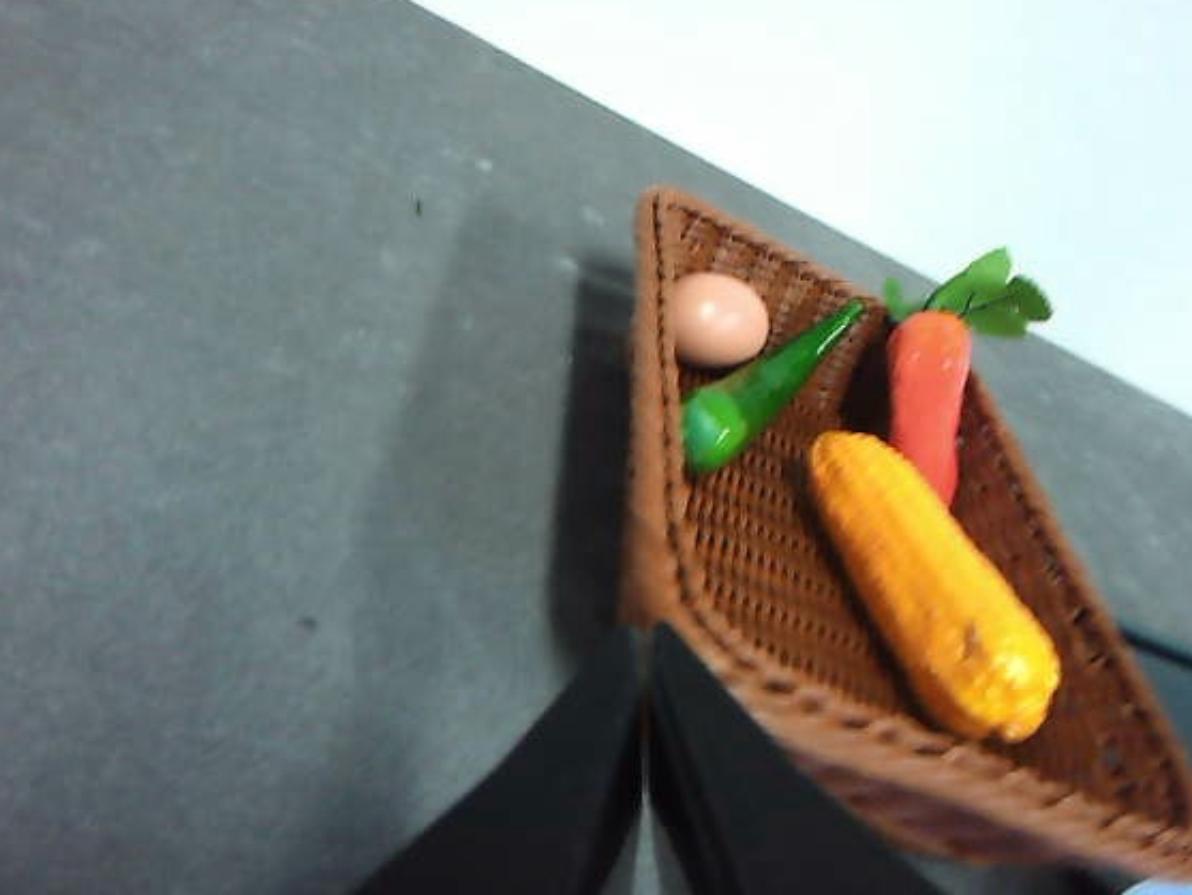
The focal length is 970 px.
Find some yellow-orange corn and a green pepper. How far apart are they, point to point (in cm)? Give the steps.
Yellow-orange corn: pixel (979, 660), depth ≈ 32.1 cm
Green pepper: pixel (730, 410), depth ≈ 36.5 cm
Gap in the image plane ≈ 11.3 cm
Depth gap = 36.5 − 32.1 = 4.4 cm
Total distance = √(gap in the image plane² + depth gap²) = √(11.3² + 4.4²) = 12.1 cm
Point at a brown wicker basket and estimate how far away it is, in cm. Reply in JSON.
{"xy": [730, 564], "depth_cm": 35.8}
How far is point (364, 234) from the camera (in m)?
0.418
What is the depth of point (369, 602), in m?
0.274
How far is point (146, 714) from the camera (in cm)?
21.9
